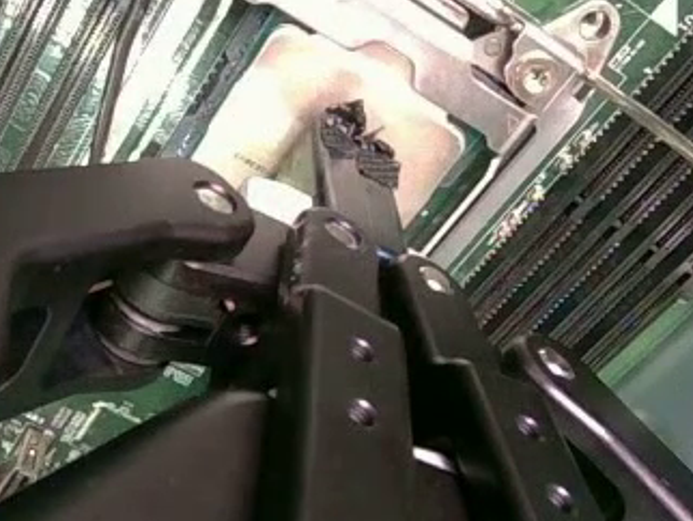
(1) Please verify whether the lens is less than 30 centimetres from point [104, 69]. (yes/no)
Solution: Yes.
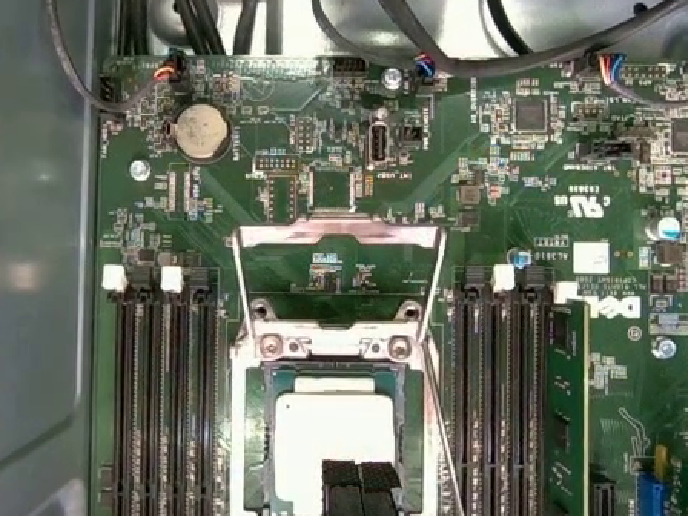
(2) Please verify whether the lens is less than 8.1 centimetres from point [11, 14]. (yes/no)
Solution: No.
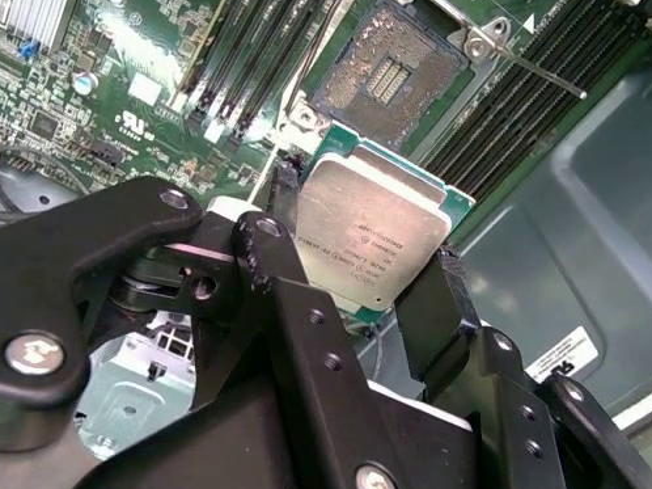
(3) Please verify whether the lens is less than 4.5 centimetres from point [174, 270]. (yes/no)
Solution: No.
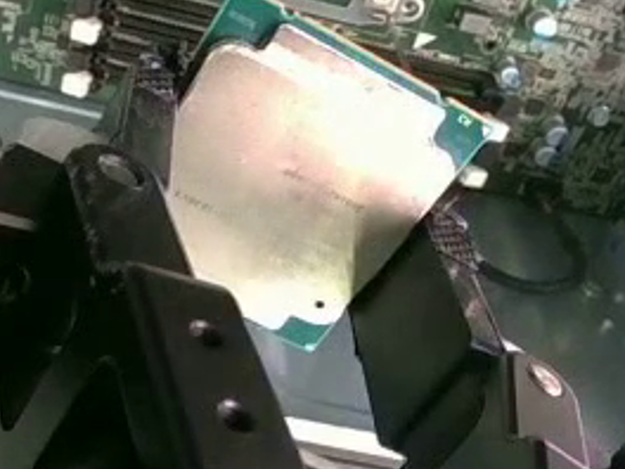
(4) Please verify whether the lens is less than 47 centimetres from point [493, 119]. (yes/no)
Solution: Yes.
